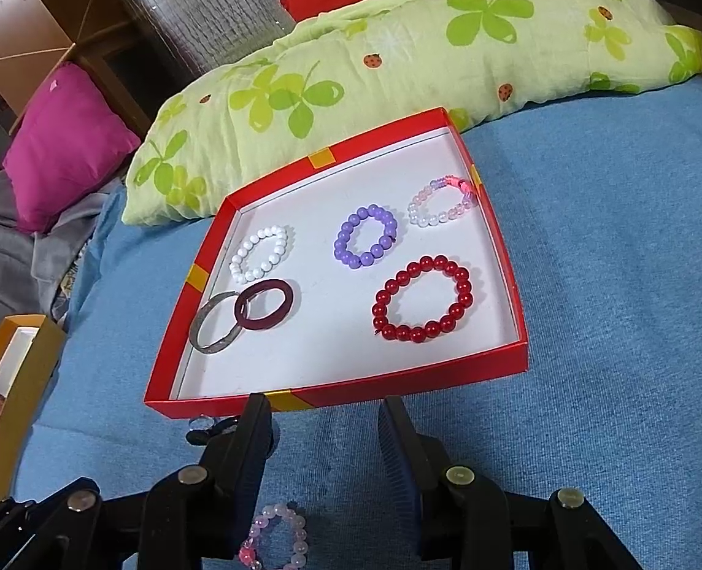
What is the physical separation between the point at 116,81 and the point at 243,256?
816 mm

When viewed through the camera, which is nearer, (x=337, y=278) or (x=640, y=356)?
(x=640, y=356)

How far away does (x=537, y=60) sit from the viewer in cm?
28.9

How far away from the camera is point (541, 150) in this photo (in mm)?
287

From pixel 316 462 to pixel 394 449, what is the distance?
0.118m

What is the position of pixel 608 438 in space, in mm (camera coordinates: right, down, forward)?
(123, 69, 136)

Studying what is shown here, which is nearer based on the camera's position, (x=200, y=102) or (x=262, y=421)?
(x=262, y=421)

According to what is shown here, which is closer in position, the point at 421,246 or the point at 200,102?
the point at 421,246

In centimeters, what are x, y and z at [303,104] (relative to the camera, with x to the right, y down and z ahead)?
(-5.0, -20.2, 38.6)

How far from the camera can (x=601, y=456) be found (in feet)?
0.436

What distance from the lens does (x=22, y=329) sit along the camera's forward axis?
50.2 centimetres

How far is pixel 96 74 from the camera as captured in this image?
68.5 cm

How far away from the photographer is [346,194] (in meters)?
0.349

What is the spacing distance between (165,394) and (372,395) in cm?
17.7

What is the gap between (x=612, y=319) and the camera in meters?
0.173

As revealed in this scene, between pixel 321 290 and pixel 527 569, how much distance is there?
0.740 ft

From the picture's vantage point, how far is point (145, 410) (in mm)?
286
